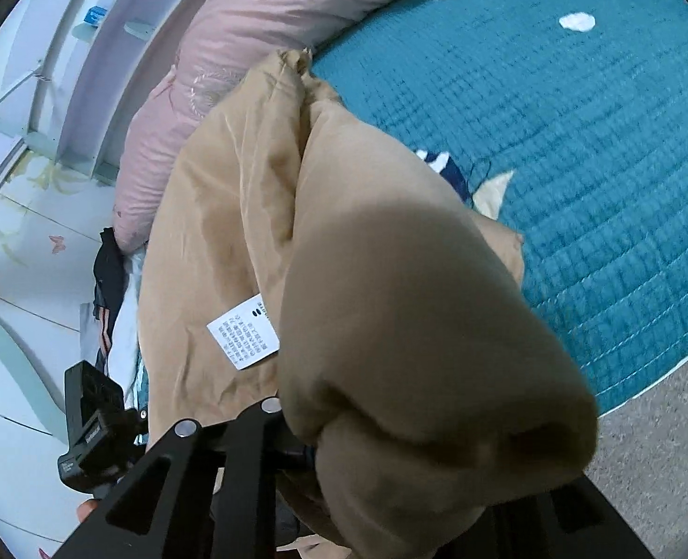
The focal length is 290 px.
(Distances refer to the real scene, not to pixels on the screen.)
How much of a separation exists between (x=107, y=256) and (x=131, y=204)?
0.22 meters

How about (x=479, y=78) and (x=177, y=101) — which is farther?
(x=177, y=101)

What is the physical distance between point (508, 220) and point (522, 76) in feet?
0.43

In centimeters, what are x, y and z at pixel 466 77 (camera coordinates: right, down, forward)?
(10.2, -17.0, 18.3)

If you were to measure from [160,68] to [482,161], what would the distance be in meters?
1.21

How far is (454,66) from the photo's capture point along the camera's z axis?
0.642ft

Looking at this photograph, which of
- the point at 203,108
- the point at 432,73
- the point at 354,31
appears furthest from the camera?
the point at 203,108

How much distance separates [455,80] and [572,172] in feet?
0.46

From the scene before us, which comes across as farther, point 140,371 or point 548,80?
point 140,371

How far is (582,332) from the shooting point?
100 mm

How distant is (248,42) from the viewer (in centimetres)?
32.9

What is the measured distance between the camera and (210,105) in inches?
16.20

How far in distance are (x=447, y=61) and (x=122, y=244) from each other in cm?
87.2

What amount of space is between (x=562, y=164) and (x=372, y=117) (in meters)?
0.18

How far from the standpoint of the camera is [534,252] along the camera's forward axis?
0.13 meters

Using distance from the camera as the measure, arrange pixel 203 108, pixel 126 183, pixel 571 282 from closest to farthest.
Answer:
pixel 571 282
pixel 203 108
pixel 126 183

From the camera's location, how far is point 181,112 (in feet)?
1.38

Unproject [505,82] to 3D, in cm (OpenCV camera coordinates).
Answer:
(12.2, -15.1, 15.7)

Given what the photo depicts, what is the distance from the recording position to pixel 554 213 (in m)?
0.12

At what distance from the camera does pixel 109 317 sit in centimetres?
62.8

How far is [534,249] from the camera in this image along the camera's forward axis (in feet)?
0.41

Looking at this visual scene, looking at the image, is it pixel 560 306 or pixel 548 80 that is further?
pixel 548 80

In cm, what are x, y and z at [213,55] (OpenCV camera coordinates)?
(-22.6, -37.9, 34.2)
